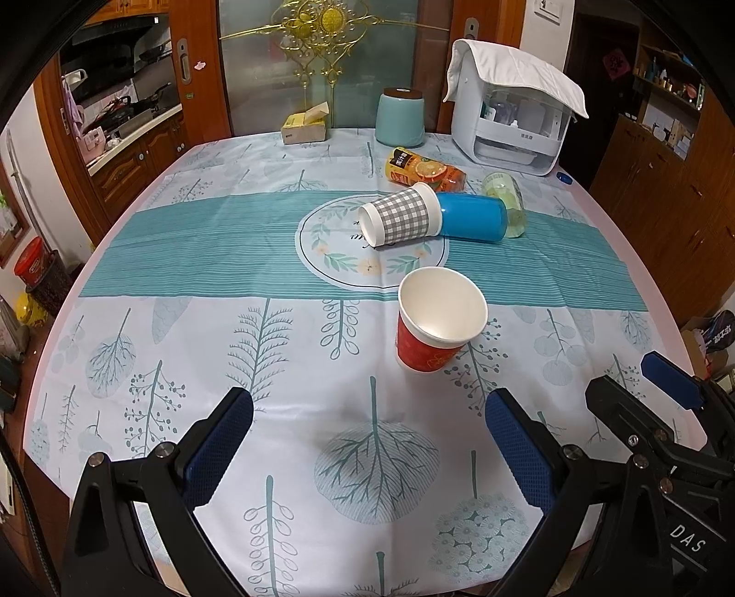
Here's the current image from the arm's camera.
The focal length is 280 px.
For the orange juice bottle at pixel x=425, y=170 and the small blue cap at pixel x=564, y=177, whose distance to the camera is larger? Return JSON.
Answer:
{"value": "small blue cap"}
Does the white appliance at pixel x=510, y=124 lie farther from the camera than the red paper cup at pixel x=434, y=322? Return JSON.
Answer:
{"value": true}
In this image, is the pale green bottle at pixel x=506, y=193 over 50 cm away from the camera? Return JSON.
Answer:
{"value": false}
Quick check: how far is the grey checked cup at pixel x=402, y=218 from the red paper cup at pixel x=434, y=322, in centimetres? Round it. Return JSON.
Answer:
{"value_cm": 15}
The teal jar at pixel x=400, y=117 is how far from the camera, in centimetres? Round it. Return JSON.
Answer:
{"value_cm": 50}
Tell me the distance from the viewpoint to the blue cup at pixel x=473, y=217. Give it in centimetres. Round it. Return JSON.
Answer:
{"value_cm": 33}
